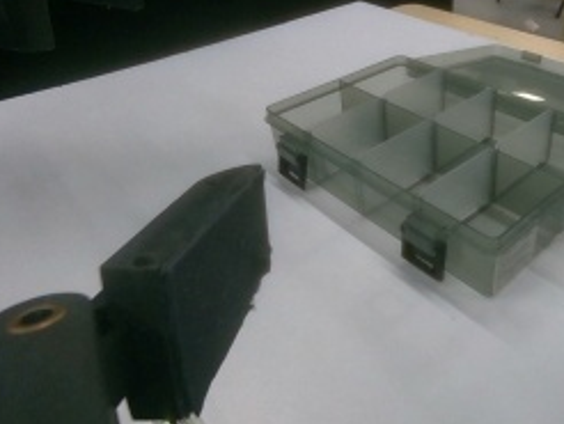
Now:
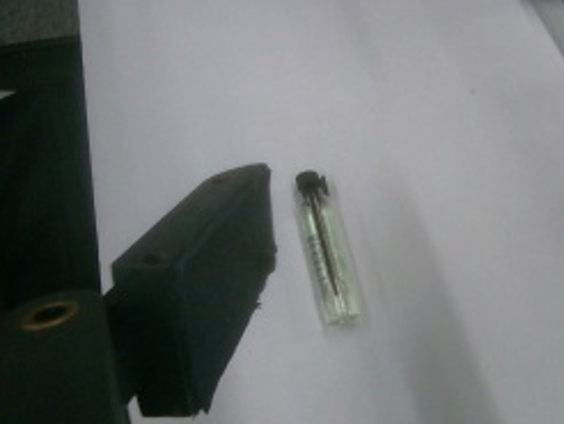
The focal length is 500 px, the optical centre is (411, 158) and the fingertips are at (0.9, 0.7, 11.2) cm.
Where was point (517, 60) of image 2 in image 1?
[298, 232]
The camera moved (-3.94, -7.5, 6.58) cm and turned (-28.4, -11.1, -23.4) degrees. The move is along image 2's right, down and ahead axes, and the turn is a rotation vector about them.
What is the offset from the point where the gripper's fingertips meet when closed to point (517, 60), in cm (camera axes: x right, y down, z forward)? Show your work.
In image 1: (298, 232)
Lens distortion: small
Corrected for the turn = (298, 232) rotated by (28.4, 11.1, 23.4) degrees = (424, -51)
Shift in y = -51 − 60 = -111 px
Pixels from centre = -51 − 158 = -209 px
Depth = (focal length × move down − pixels from centre × move ahead) / shift = (500 × (-7.5) − (-209) × 6.58) / (-111) = (-3750 − (-1375.22)) / (-111) = -2374.78 / (-111) = 21.4 cm
Right of the camera = (x − centre x) × depth / focal length = (517 − 411) × 21.4 / 500 = 4.5 cm
Down from the camera = (y − centre y) × depth / focal length = (60 − 158) × 21.4 / 500 = -4.2 cm
From the fingertips = (right, down, depth) − fingertips = (4.5, -4.2, 21.4) − (0.9, 0.7, 11.2) = (3.6, -4.9, 10.2) cm
Between the fingers? no
